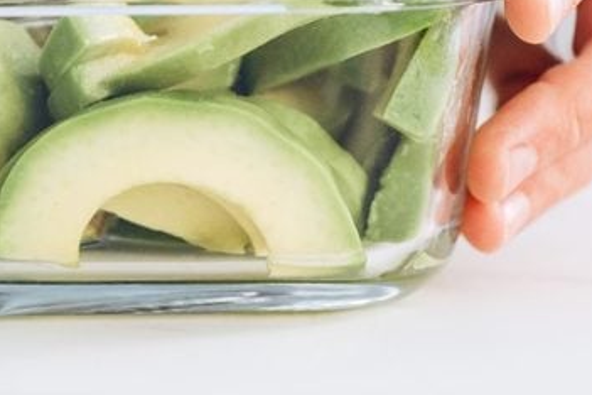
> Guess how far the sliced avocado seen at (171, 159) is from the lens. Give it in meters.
0.501 meters
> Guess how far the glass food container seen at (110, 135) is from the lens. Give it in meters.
0.500 meters
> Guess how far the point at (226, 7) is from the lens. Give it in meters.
0.502 meters
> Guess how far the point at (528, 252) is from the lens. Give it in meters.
0.600 meters
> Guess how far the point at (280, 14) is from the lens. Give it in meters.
0.504 meters
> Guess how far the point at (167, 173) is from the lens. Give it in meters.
0.501 meters
